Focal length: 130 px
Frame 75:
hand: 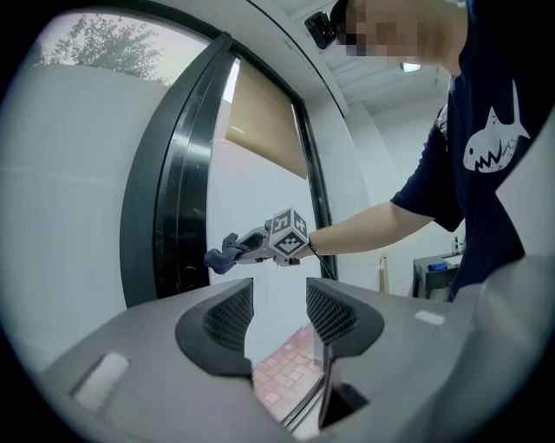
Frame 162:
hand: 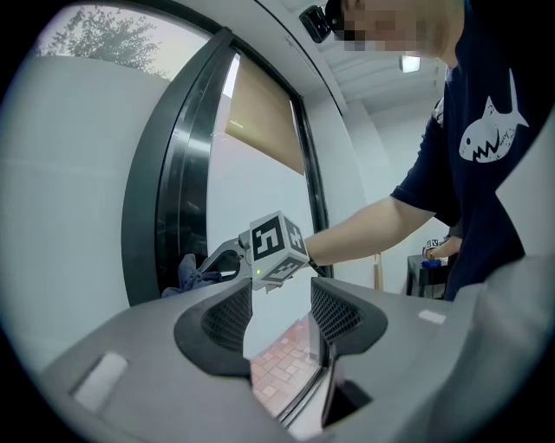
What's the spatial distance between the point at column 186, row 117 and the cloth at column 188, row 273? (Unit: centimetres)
39 cm.
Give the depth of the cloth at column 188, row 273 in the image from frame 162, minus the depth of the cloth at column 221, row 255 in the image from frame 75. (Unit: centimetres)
-9 cm.
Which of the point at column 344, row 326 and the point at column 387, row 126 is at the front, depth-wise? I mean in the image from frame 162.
The point at column 344, row 326.
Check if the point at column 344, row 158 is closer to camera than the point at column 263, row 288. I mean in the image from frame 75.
No.
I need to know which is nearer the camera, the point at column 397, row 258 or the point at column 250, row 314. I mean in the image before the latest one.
The point at column 250, row 314.
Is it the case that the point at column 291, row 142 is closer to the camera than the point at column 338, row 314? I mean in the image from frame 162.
No.
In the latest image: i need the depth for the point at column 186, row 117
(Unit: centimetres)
26 cm.
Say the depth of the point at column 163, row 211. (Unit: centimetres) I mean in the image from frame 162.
21 cm.
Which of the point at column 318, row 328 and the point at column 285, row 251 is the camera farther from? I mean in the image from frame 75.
The point at column 285, row 251.
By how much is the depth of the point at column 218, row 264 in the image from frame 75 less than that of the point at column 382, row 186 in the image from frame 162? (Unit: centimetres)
84 cm.
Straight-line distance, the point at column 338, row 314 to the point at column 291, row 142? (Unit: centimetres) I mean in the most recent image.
92 cm.
